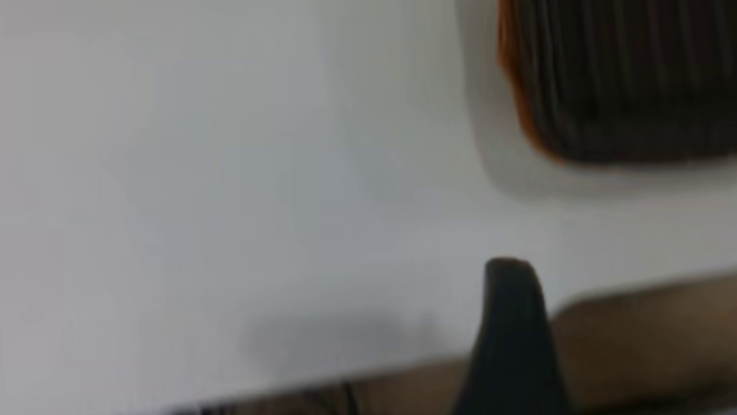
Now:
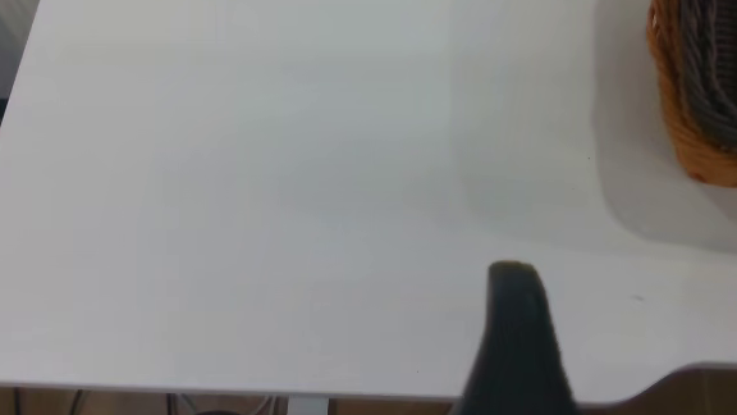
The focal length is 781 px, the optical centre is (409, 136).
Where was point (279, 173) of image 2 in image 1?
[179, 203]
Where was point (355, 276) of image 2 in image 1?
[272, 286]
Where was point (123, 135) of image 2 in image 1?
[16, 195]
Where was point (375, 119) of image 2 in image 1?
[258, 130]
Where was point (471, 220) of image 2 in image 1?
[366, 212]
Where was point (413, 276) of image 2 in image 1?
[325, 275]
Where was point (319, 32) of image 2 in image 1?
[181, 46]
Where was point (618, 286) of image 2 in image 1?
[501, 245]
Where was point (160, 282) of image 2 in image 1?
[96, 331]
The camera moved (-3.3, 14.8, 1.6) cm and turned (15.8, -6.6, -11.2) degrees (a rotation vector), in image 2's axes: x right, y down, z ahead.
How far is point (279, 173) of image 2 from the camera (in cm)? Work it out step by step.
Same point in image 1: (179, 203)
Lens distortion: small
Corrected for the turn = (179, 203) rotated by (-15.8, 6.6, 11.2) degrees = (234, 385)
Disparity in y = 385 - 173 = 212 px
Pixels from centre = 385 - 136 = 249 px
Depth = (focal length * move down - pixels from centre * move ahead) / disparity = (781 * 14.8 - 249 * 1.6) / 212 = (11558.8 - 398.4) / 212 = 11160.4 / 212 = 52.6 cm
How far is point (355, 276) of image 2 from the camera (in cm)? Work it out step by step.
Same point in image 1: (272, 286)
Lens distortion: small
Corrected for the turn = (272, 286) rotated by (-15.8, 6.6, 11.2) degrees = (304, 498)
Disparity in y = 498 - 276 = 222 px
Pixels from centre = 498 - 136 = 362 px
Depth = (focal length * move down - pixels from centre * move ahead) / disparity = (781 * 14.8 - 362 * 1.6) / 222 = (11558.8 - 579.2) / 222 = 10979.6 / 222 = 49.5 cm
